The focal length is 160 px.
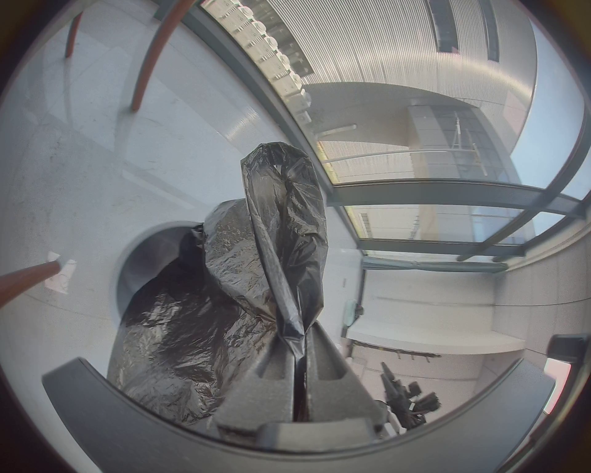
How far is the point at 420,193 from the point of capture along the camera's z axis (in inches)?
37.18

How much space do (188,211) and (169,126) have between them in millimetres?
266

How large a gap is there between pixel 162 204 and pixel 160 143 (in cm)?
17.5

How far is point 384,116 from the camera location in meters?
0.628

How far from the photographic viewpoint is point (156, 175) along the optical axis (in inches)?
12.88

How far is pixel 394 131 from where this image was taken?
695 millimetres

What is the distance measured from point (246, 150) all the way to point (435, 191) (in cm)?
123.6

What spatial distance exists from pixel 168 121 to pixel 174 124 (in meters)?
0.023

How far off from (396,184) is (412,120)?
526 millimetres

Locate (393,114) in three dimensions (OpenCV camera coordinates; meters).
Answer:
(0.493, -0.611, 0.601)

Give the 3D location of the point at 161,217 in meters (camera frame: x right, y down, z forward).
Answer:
(-0.360, -0.051, 0.351)

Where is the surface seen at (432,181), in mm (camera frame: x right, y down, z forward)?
(1006, -401, 908)

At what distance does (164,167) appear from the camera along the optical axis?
1.129ft

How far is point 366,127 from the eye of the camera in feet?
2.368

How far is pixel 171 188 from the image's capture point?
37.0 cm

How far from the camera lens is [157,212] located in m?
0.340

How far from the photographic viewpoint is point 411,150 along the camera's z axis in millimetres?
774
